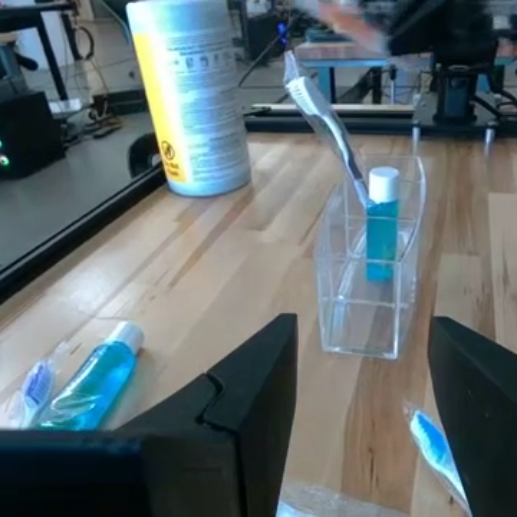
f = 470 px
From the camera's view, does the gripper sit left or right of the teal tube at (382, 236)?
Left.
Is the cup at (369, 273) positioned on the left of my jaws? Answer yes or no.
No.
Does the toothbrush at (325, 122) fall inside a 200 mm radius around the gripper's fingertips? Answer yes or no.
No.
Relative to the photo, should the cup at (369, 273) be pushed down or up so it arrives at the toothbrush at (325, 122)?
Up.
